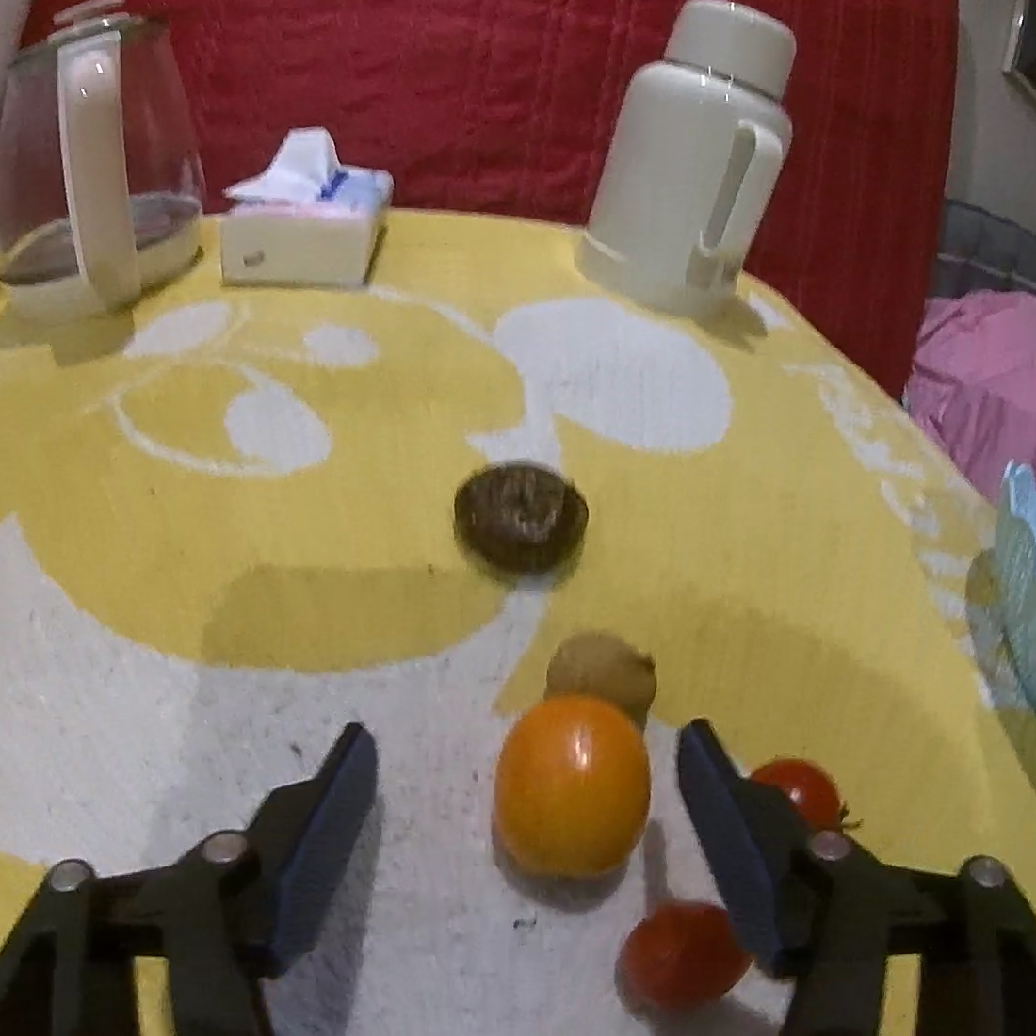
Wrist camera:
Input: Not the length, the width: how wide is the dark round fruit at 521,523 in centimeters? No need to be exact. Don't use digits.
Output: Four centimetres
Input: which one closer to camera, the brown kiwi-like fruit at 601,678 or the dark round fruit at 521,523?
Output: The brown kiwi-like fruit
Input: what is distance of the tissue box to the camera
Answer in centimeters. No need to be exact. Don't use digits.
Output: Twenty-seven centimetres
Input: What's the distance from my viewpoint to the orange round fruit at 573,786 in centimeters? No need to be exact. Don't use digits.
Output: Eleven centimetres
